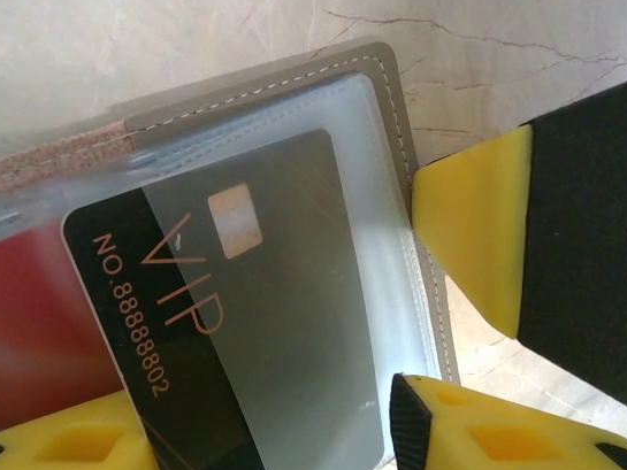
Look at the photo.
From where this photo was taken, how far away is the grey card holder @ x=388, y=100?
~4 inches

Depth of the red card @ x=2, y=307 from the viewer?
~3 inches

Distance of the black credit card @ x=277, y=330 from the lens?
~3 inches

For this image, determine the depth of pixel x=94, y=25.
~3 inches

